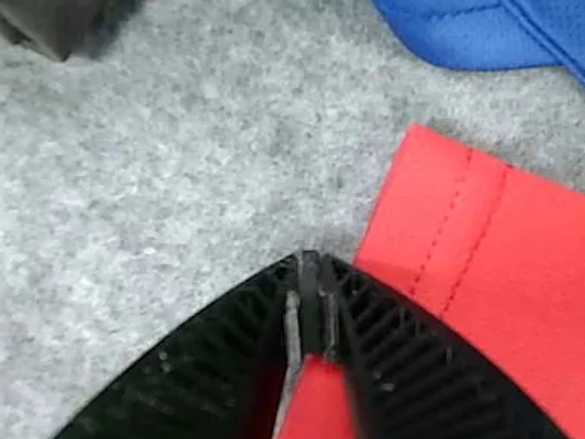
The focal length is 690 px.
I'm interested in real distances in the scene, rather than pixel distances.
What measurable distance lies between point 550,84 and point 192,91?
65 mm

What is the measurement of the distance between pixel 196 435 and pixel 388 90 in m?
0.066

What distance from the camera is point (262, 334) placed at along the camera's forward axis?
0.105 meters

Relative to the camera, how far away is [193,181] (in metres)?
0.126

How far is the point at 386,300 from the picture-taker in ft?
0.365

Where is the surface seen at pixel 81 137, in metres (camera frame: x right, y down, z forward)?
(-0.037, -0.015, 0.126)

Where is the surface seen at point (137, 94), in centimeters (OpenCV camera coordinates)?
(-2.7, -2.2, 12.4)

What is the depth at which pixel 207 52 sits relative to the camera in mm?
121

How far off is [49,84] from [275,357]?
0.205 feet

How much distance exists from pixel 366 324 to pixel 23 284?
6.4cm

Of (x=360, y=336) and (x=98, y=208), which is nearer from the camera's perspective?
(x=360, y=336)

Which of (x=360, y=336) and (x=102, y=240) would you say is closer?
(x=360, y=336)

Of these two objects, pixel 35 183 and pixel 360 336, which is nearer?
pixel 360 336

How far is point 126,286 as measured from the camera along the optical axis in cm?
13.1

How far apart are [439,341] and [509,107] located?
0.047 meters

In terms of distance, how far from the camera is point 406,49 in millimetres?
119

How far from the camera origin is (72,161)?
12.7 centimetres

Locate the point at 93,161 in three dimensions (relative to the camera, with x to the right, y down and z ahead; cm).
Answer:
(-3.5, -1.0, 12.6)

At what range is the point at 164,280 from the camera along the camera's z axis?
5.13 inches

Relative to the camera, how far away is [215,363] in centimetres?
9.8
